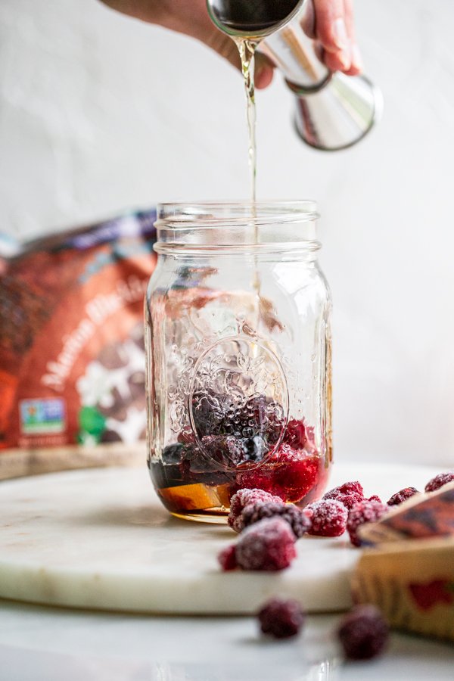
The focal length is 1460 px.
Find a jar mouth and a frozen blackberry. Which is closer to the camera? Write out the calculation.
Jar mouth: at (232, 213), depth: about 61.1 cm
Frozen blackberry: at (277, 512), depth: about 54.6 cm
Compare the depths: 54.6 < 61.1
Closer to the camera: frozen blackberry
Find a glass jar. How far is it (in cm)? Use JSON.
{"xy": [236, 356], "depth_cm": 60.7}
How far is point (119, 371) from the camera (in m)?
0.84
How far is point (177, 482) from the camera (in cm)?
60.5
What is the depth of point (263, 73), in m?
0.70
